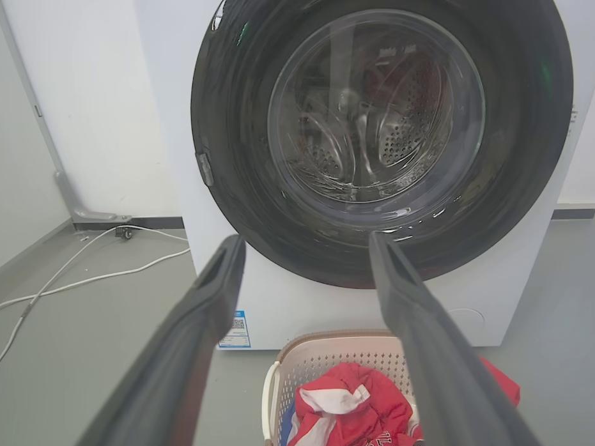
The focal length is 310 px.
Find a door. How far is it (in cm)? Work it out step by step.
Location: (234, 127)
Endpoints: (194, 144), (561, 144)
Size in pixels = 561 − 194 = 367 px
Physical size ≈ 48.7 cm
Depth = focal length × physical size ÷ size in pixels = 310 × 48.7 ÷ 367 = 41.1 cm
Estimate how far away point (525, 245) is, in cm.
53.0
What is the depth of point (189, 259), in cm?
102.8
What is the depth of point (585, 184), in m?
1.117
